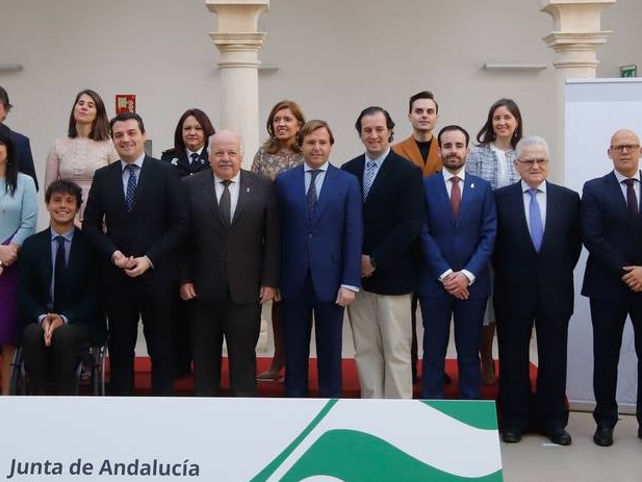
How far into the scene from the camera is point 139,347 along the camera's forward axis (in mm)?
8096

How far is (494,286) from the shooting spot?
557cm

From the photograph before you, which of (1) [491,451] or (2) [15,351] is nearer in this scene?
(1) [491,451]

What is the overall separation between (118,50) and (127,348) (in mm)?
5481

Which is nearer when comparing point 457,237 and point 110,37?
point 457,237

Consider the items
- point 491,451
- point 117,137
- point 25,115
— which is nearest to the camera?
point 491,451

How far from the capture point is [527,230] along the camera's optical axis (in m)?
5.37

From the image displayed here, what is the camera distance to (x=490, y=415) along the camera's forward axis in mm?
4230

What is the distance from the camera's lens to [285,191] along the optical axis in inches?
207

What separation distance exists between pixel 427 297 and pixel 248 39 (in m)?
2.99

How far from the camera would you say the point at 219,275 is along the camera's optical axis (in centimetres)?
518

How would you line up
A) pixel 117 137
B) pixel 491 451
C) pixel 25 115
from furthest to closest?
pixel 25 115
pixel 117 137
pixel 491 451

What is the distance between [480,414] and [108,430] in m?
1.40

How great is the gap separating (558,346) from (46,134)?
6.26 metres

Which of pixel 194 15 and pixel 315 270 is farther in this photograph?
pixel 194 15

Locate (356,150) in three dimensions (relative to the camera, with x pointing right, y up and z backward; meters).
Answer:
(0.33, 0.87, -10.49)

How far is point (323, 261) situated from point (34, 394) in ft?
4.93

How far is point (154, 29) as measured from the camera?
1026 cm

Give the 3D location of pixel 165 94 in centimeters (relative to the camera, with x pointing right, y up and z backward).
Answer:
(-147, 139, -1029)

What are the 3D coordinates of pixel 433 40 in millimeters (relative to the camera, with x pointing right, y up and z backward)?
(1063, 1905, -10386)

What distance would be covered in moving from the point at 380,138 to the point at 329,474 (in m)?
1.81

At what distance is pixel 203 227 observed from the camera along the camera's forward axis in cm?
516

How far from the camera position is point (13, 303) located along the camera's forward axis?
5405 mm
